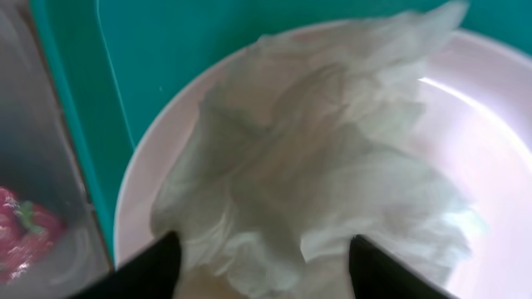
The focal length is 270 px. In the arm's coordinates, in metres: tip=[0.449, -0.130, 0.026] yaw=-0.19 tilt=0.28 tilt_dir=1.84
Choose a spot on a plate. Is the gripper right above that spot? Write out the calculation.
Plate: at (471, 136)
Going straight down, the gripper lands at: (271, 220)
Offset right in the image ≈ 0.075 m
Offset up in the image ≈ 0.038 m
Image right, in the arm's axes = (cos(yaw), sin(yaw)) = (cos(-0.19), sin(-0.19)) = (0.982, -0.189)
Image up, in the arm's axes = (-sin(yaw), cos(yaw)) = (0.189, 0.982)
Move = offset right × image right + offset up × image up = 0.075 × (0.982, -0.189) + 0.038 × (0.189, 0.982) = (0.081, 0.023) m
Goal = tip + move = (0.449, -0.130) + (0.081, 0.023) = (0.530, -0.107) m
Distance to move = √(0.081² + 0.023²) = 0.084 m
Lined up (within 0.02 m)? 0.084 ≥ 0.02, so no
